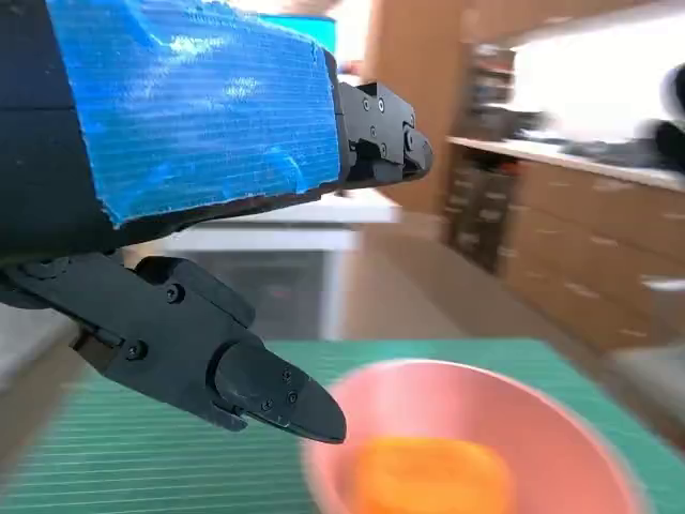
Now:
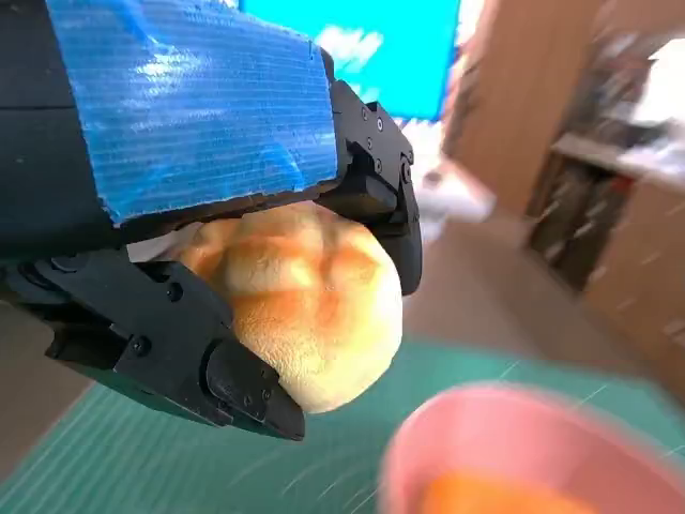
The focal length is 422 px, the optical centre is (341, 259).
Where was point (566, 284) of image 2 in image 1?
[482, 266]
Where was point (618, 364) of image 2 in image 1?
[538, 326]
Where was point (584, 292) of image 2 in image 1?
[500, 268]
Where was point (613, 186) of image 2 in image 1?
[504, 168]
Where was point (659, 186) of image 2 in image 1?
[541, 163]
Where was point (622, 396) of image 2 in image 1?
[522, 348]
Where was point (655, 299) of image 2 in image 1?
[556, 261]
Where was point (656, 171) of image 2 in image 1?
[536, 151]
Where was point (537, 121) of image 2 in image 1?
[430, 120]
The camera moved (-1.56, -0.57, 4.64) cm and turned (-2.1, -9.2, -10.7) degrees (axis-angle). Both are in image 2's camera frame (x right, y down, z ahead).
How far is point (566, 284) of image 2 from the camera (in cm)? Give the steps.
Match in image 1: (482, 266)
Lens distortion: small
Corrected for the turn = (482, 266) rotated by (2.1, 9.2, 10.7) degrees = (559, 285)
Parallax in x = 559 - 566 = -7 px, too small to triangulate
Depth by eye ≈ 246.5 cm
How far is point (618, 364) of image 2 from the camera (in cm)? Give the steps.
Match in image 1: (538, 326)
Lens distortion: small
Corrected for the turn = (538, 326) rotated by (2.1, 9.2, 10.7) degrees = (609, 361)
Parallax in x = 609 - 618 = -9 px, too small to triangulate
Depth by eye ≈ 178.2 cm
